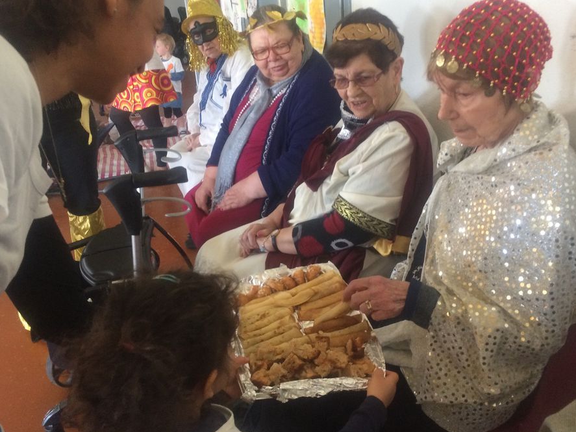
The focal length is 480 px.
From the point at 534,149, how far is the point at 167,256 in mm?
2051

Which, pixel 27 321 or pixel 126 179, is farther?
pixel 27 321

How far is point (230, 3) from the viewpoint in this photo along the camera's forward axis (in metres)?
3.63

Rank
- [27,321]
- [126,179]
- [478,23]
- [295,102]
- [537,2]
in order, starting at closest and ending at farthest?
[478,23] → [537,2] → [126,179] → [27,321] → [295,102]

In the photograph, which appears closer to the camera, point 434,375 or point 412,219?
point 434,375

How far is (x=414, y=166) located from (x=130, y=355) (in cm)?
90

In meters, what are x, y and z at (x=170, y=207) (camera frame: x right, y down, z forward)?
(-0.78, -0.06, 3.20)

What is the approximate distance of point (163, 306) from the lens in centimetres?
81

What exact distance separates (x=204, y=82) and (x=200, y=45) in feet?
0.96

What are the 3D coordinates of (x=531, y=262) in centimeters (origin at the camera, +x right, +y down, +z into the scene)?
(46, 9, 92)

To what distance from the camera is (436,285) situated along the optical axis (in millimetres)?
1098

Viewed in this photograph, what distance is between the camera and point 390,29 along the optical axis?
55.5 inches

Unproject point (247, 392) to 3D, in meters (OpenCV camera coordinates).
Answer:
(-0.08, 0.36, 0.98)

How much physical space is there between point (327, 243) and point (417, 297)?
41 centimetres

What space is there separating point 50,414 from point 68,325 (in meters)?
0.48

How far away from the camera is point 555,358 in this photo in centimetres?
98

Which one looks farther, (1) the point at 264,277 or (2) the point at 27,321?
(2) the point at 27,321

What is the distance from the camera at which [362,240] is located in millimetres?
1401

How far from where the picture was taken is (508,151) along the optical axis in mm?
964

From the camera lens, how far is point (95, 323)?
2.80 feet

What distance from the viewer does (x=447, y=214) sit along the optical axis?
1123 millimetres

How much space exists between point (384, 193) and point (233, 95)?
1163 mm

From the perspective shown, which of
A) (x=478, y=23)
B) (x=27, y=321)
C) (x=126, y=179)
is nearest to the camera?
(x=478, y=23)
